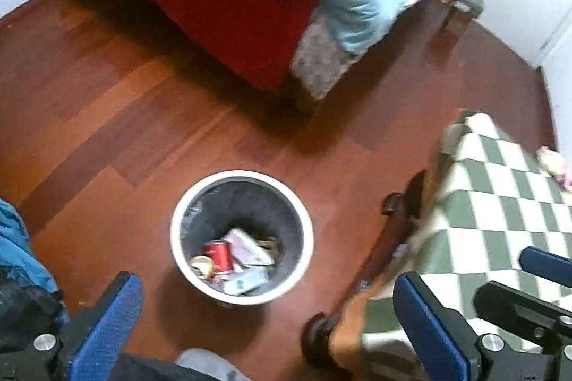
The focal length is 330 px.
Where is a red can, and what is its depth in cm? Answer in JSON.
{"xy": [217, 251], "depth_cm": 68.2}
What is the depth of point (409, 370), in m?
0.396
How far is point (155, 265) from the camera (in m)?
0.779
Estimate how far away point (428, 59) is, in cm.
152.6
